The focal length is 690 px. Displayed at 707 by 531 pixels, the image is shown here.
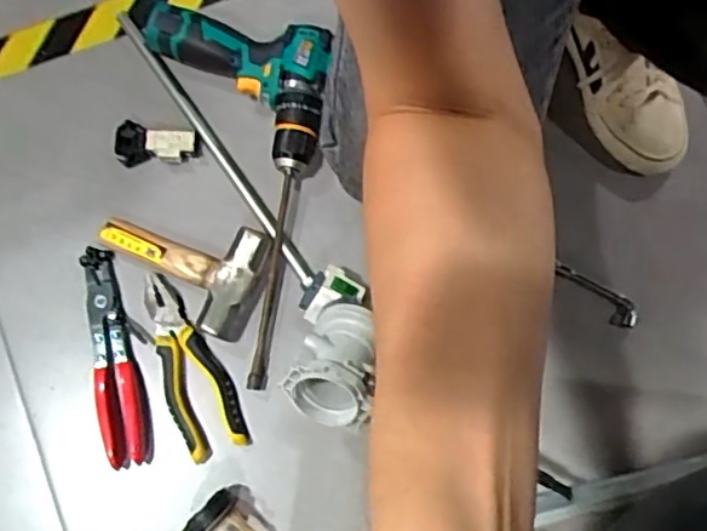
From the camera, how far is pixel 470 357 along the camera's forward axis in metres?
0.246

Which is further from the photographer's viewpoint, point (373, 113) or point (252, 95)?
point (252, 95)

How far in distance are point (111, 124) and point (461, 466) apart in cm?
63.2

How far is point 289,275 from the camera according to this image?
0.718 m

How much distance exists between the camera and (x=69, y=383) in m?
0.741

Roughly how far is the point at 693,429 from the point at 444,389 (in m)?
0.553

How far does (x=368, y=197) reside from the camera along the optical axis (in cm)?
31.9

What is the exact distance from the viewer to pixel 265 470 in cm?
67.9

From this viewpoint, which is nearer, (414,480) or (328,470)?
(414,480)

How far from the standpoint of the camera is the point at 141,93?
2.474 ft

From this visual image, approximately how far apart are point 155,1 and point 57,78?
133mm

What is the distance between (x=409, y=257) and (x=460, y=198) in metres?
0.038

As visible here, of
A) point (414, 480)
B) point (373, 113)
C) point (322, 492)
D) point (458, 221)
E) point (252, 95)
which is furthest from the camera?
point (252, 95)

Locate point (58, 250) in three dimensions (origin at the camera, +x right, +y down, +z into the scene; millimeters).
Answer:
(-331, -17, 778)

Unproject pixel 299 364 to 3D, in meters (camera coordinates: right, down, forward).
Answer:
(-0.046, 0.084, 0.592)

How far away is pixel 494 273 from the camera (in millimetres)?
272

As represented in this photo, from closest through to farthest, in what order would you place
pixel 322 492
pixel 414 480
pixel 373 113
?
pixel 414 480 < pixel 373 113 < pixel 322 492

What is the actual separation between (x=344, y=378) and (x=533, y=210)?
12.51 inches

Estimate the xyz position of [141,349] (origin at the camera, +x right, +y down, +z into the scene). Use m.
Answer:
(-0.212, 0.084, 0.692)

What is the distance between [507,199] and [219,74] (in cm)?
50.2

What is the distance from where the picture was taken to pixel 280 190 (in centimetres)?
72.9

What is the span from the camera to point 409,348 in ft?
0.811

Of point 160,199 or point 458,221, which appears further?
point 160,199
